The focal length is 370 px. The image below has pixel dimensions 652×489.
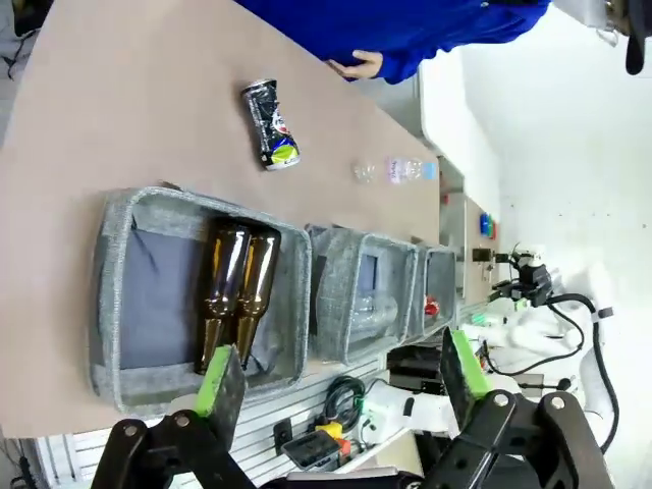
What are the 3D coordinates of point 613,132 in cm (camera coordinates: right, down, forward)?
(250.0, -101.9, 240.0)

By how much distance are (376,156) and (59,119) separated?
0.686 m

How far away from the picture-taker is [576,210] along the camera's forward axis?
9.153ft

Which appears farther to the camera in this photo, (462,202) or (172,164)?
(462,202)

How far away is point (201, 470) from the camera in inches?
3.05

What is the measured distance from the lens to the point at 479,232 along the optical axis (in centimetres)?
221.8

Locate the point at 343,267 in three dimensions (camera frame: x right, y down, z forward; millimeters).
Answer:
(27, 27, 569)

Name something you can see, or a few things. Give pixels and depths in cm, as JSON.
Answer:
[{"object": "dark can", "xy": [270, 124], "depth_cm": 50.0}]

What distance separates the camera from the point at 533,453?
0.088m

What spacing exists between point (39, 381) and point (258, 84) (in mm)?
458

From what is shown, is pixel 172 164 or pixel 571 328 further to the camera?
pixel 571 328

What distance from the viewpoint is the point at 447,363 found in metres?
0.133

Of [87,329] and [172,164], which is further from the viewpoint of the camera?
[172,164]

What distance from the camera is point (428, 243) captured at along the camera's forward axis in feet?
3.701

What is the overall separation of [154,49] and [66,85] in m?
0.129

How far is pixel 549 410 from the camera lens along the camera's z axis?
0.275 feet

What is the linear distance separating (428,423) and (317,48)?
1.001 metres

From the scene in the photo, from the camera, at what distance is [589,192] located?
2.709m
